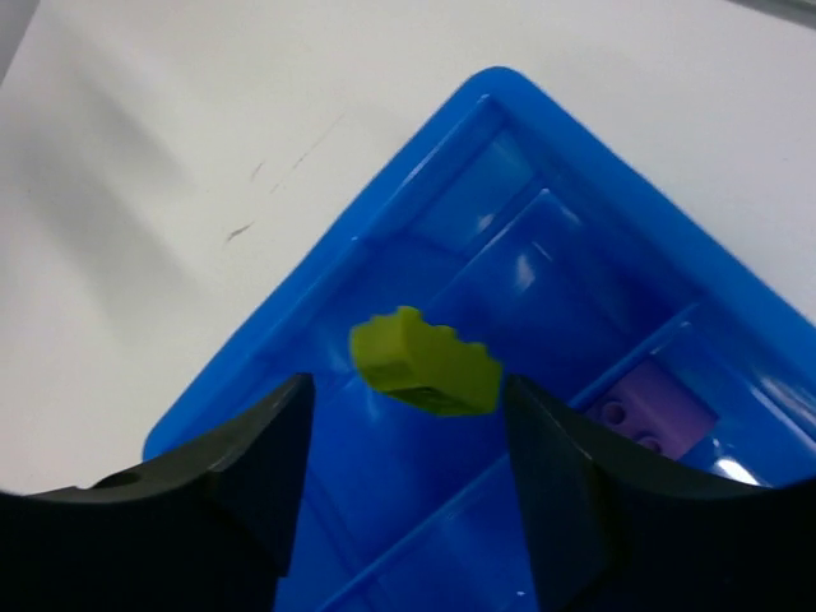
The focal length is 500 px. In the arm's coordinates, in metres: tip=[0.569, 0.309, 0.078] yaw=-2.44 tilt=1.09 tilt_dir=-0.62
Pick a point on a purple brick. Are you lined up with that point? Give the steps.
Purple brick: at (647, 407)
Where the gripper would land if it went straight down: (441, 387)
Offset right in the image: about 0.063 m
Offset up in the image: about -0.007 m
Image right, in the arm's axes = (cos(yaw), sin(yaw)) = (cos(-2.44), sin(-2.44)) = (-0.764, -0.645)
Image up, in the arm's axes = (-sin(yaw), cos(yaw)) = (0.645, -0.764)
Move = offset right * image right + offset up * image up = 0.063 * (-0.764, -0.645) + (-0.007) * (0.645, -0.764) = (-0.053, -0.035) m
Goal = tip + move = (0.569, 0.309) + (-0.053, -0.035) = (0.516, 0.274) m
Length of the move = sqrt((-0.053)^2 + (-0.035)^2) = 0.064 m
Lined up (within 0.02 m)? 0.064 >= 0.02, so no
